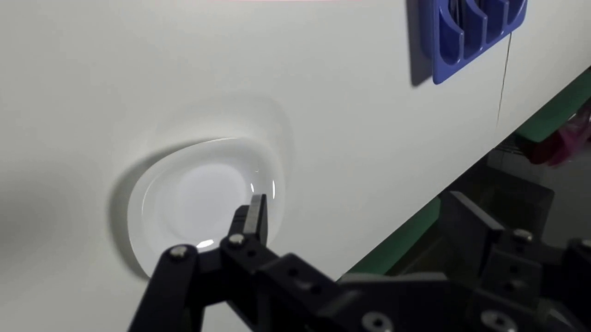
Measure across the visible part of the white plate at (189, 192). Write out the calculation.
Physical size ≈ 20.4 cm
Edges: (127, 223), (283, 178)
Size in pixels = √((283 - 127)² + (223 - 178)²) = 162 px
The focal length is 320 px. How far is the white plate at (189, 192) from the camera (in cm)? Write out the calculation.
Distance = focal length · physical size / size in pixels = 320 · 20.4 / 162 = 40.3 cm
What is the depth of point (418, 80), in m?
0.599
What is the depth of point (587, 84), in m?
1.146
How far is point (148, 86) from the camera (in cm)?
34.4
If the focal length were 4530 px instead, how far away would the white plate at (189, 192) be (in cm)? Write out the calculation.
Distance = focal length · physical size / size in pixels = 4530 · 20.4 / 162 = 570.4 cm
